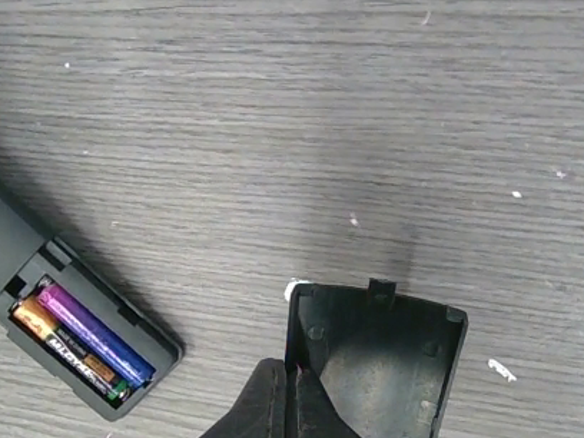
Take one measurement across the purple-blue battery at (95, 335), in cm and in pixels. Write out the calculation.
True size ≈ 4.4 cm
Edge pixels: (43, 289), (148, 381)
Size in the image = sqrt((148 - 43)^2 + (381 - 289)^2) = 140 px
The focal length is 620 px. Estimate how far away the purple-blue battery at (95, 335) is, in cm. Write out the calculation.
Distance = focal length * true size / size in the image = 620 * 4.4 / 140 = 19.5 cm
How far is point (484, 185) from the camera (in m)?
0.167
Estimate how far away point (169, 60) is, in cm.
17.9
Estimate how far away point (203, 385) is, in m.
0.209
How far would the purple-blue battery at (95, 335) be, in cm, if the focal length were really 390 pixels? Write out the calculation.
Distance = focal length * true size / size in the image = 390 * 4.4 / 140 = 12.3 cm
